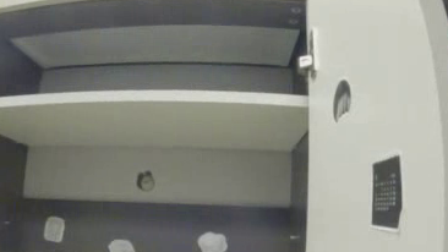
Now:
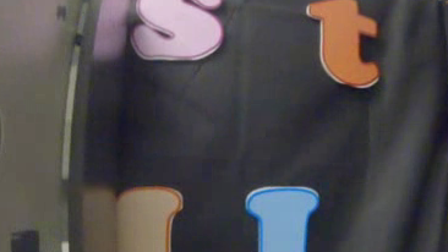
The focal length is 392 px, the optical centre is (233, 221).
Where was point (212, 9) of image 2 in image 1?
hidden
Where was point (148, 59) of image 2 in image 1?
hidden
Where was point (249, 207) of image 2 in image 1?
hidden
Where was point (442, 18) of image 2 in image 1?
out of view
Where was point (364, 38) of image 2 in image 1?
out of view
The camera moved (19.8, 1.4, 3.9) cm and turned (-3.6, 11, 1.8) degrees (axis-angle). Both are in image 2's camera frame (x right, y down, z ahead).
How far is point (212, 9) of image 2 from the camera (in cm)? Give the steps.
In image 1: hidden, so can't triangulate
Estimated depth ≈ 76.0 cm
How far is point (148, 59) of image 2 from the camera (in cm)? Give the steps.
In image 1: hidden, so can't triangulate
Estimated depth ≈ 73.6 cm
